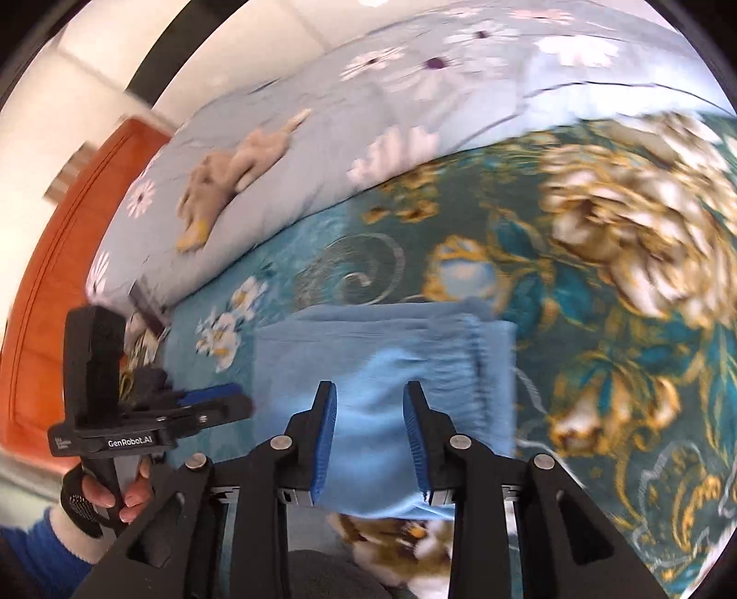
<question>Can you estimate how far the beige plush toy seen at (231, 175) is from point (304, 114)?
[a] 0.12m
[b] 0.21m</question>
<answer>[b] 0.21m</answer>
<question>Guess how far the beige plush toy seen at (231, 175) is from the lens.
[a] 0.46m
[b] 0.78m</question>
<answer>[a] 0.46m</answer>
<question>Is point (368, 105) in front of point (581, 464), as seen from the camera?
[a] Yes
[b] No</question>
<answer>[b] No</answer>
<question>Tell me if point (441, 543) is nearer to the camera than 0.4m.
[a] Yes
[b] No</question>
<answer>[a] Yes</answer>
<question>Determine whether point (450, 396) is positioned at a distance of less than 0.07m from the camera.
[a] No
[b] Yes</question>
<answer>[a] No</answer>
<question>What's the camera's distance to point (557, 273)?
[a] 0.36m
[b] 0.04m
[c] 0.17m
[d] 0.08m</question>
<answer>[c] 0.17m</answer>
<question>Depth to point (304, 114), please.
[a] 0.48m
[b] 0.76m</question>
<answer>[a] 0.48m</answer>
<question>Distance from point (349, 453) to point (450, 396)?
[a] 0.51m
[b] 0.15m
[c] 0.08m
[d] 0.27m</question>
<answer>[c] 0.08m</answer>
